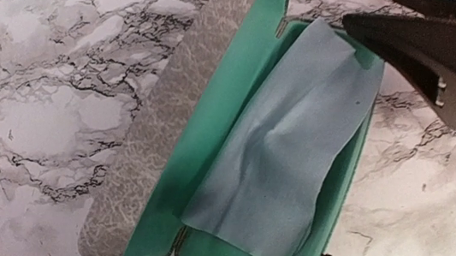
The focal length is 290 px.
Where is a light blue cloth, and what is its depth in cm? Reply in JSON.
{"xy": [255, 200], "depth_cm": 14.4}
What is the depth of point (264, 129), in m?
0.148
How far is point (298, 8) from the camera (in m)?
0.198
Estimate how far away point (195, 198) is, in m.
0.142
